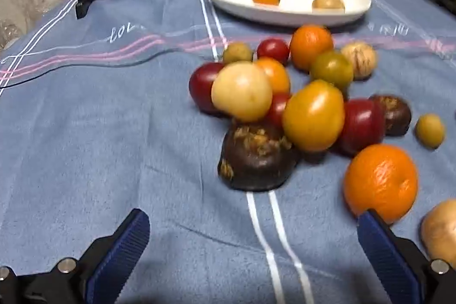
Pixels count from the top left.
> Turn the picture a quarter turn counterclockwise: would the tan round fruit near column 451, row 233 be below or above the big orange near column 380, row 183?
Above
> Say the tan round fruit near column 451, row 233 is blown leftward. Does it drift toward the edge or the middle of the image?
The middle
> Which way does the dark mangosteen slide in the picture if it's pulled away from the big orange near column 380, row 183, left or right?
Left
